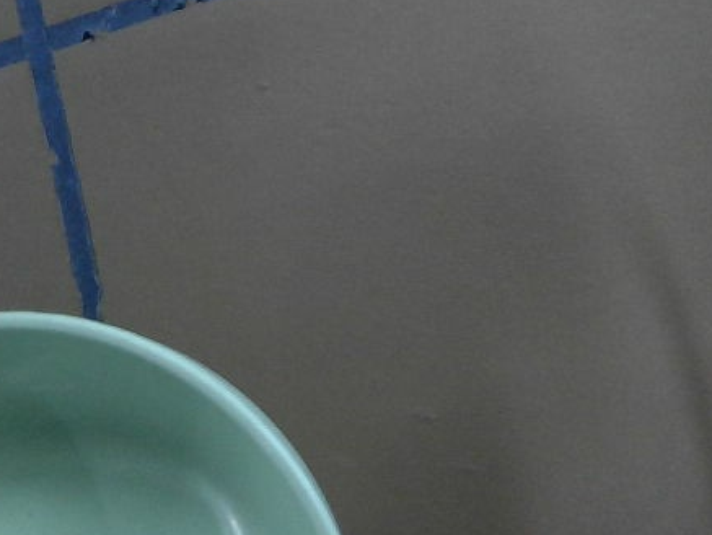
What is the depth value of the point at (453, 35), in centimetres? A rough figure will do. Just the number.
26
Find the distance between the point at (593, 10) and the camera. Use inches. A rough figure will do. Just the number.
10
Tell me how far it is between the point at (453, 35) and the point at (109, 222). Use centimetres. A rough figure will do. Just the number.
14
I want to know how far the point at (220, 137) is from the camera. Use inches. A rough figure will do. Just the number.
10
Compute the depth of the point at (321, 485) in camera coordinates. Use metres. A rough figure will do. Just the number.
0.26
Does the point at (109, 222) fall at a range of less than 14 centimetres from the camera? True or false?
False.
